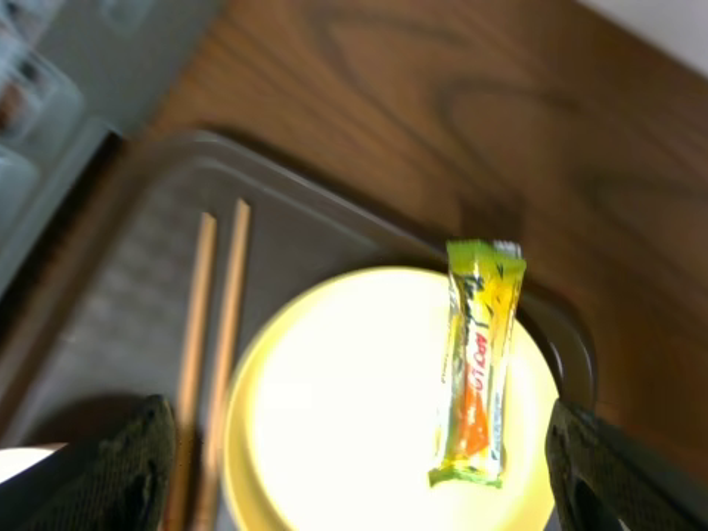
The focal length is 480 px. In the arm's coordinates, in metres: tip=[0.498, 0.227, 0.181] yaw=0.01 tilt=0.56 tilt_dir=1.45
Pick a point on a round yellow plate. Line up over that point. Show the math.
Round yellow plate: at (334, 391)
Where the gripper would land: (329, 362)
Gap right in the image ≈ 0.003 m
Gap up in the image ≈ -0.017 m
Image right, in the arm's axes = (cos(yaw), sin(yaw)) = (cos(0.01), sin(0.01)) = (1.000, 0.010)
Image up, in the arm's axes = (-sin(yaw), cos(yaw)) = (-0.010, 1.000)
Move = gap right × image right + gap up × image up = 0.003 × (1.000, 0.010) + (-0.017) × (-0.010, 1.000) = (0.003, -0.017) m
Target = tip + move = (0.498, 0.227) + (0.003, -0.017) = (0.501, 0.210) m
Length of the move = √(0.003² + (-0.017)²) = 0.017 m
Already lined up (within 0.02 m)? 0.017 < 0.02, so yes
